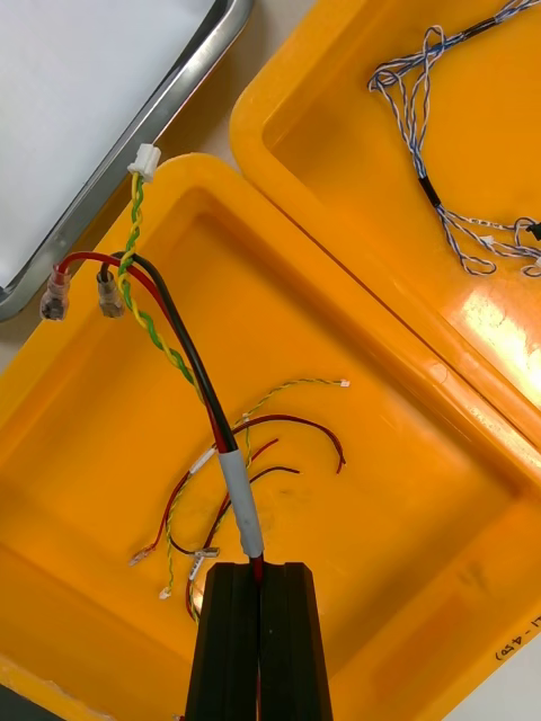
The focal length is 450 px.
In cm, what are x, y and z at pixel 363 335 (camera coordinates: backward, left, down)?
(-23.5, -5.4, -1.3)

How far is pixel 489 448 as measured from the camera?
0.267 metres

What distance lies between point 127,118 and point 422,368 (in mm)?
216

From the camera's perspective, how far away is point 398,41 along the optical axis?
9.95 inches

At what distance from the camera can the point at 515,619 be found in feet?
0.899

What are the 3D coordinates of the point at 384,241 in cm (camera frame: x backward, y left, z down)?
(-27.8, -7.7, -7.4)

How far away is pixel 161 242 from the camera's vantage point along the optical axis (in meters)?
0.252

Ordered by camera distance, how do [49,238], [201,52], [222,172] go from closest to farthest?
1. [222,172]
2. [201,52]
3. [49,238]

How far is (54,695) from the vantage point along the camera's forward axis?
0.853 feet

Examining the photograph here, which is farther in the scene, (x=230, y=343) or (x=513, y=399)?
(x=230, y=343)

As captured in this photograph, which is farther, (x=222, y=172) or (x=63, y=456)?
(x=63, y=456)

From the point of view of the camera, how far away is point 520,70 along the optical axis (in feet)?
0.852

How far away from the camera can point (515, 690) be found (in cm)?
37.2

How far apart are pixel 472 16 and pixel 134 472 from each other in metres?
0.346

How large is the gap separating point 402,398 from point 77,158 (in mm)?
252

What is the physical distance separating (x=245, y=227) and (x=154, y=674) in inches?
12.31

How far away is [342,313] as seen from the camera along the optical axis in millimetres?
224

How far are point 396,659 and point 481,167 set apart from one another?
13.47 inches

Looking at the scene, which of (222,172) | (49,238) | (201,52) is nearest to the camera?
(222,172)

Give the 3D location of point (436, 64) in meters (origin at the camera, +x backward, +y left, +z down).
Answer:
(-0.256, -0.102, -0.172)

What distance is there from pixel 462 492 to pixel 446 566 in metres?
0.060

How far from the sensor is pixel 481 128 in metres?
0.266
